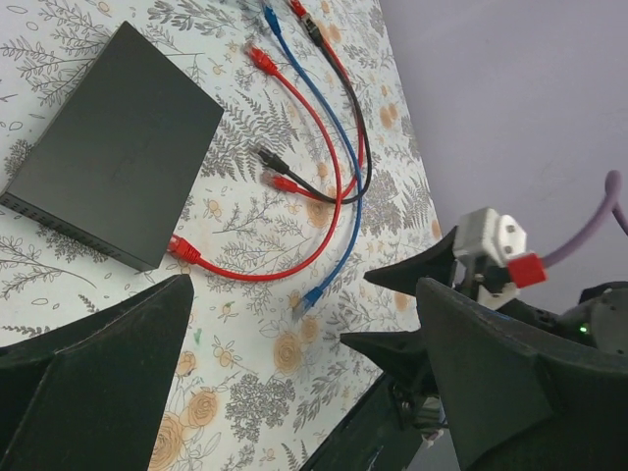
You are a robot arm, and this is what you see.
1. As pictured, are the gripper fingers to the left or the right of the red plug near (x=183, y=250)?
Right.
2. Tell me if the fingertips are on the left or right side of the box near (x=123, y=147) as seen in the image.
Right.
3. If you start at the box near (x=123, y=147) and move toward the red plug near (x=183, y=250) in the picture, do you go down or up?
Down.
